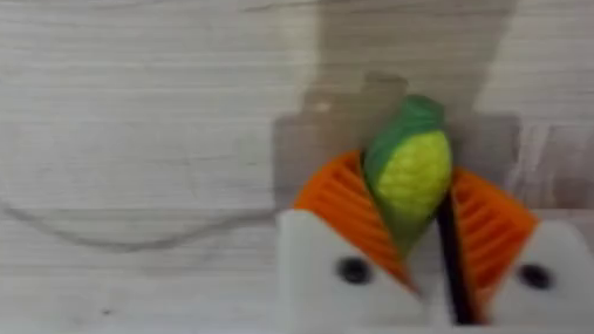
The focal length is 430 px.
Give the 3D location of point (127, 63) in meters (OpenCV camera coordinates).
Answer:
(-0.068, -0.041, 0.171)

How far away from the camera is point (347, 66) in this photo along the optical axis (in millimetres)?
175

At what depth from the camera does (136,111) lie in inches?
7.09

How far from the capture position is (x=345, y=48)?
6.76 inches

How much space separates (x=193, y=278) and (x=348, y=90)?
0.409ft

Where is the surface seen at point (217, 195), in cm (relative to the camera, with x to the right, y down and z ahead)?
(-3.8, 1.3, 20.1)

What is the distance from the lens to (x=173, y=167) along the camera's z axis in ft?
0.64

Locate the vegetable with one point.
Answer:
(411,176)

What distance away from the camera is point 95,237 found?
0.681 ft

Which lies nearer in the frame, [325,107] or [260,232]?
[325,107]

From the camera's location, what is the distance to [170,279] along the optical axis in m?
0.22

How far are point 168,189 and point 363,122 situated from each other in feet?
0.31

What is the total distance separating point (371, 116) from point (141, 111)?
9.8cm

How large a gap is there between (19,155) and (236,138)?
96mm

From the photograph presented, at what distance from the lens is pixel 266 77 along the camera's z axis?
0.576 feet

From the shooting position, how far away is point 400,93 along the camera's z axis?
0.18 meters
